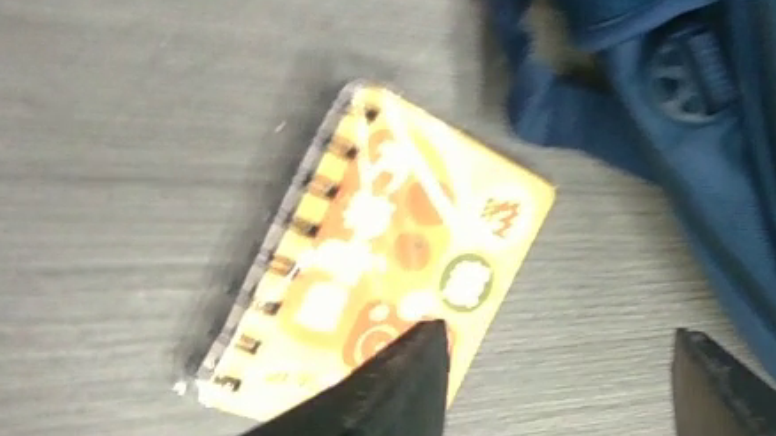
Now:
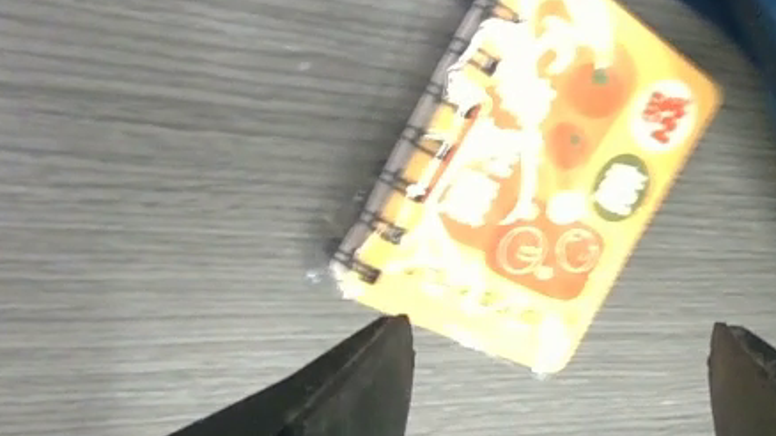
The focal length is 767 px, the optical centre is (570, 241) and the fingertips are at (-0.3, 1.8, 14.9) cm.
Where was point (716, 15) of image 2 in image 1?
[634, 166]
